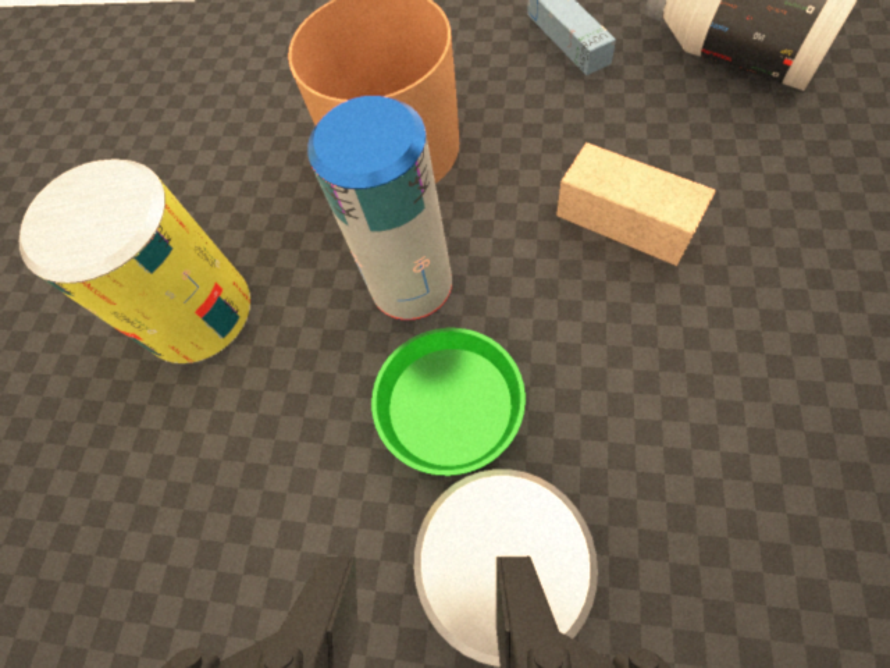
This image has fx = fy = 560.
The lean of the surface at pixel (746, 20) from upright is 36°.
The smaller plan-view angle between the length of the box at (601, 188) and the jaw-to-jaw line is 32°.
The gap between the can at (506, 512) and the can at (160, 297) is 17.0 centimetres.
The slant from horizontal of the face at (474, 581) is 0°.
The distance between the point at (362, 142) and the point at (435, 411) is 15.4 centimetres.
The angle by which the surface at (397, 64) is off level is 88°.
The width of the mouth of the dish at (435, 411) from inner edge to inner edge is 8.1 centimetres.
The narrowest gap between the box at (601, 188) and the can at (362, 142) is 8.2 centimetres.
